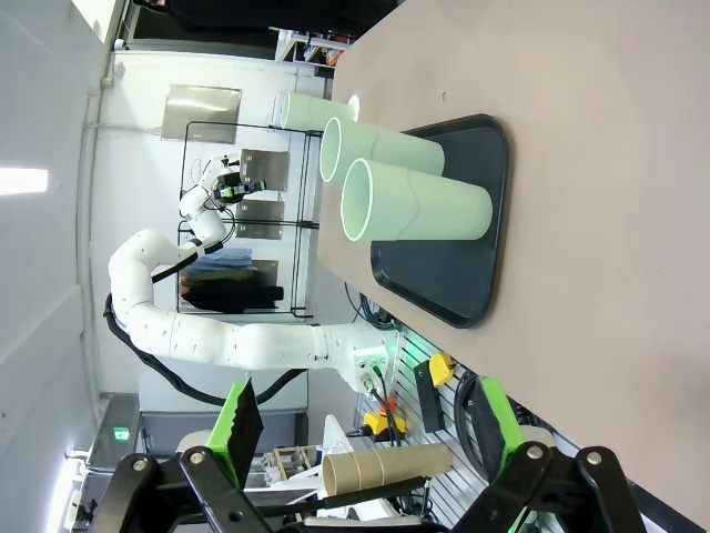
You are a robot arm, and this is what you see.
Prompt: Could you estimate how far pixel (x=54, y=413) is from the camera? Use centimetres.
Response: 272.0cm

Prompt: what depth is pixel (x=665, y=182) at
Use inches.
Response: 9.5in

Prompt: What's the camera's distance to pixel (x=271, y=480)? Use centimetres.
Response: 301.2cm

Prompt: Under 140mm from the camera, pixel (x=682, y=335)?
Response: no

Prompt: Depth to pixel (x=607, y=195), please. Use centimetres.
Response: 29.8cm

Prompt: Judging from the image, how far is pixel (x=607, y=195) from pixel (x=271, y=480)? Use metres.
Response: 3.354m

